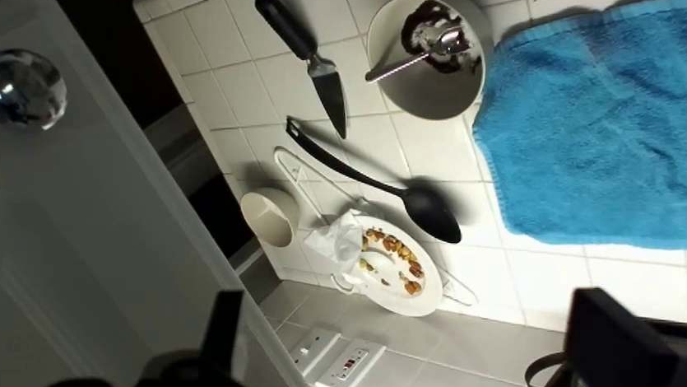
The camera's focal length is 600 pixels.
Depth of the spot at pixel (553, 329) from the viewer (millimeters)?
Roughly 922 millimeters from the viewpoint.
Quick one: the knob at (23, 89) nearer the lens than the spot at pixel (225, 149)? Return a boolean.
True
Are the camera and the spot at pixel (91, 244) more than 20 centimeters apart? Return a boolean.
True
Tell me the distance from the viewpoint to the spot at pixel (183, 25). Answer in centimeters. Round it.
Close to 100 centimeters.
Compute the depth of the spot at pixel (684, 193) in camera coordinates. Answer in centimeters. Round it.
I'd estimate 67 centimeters.
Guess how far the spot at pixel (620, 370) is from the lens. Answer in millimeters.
Approximately 137 millimeters.
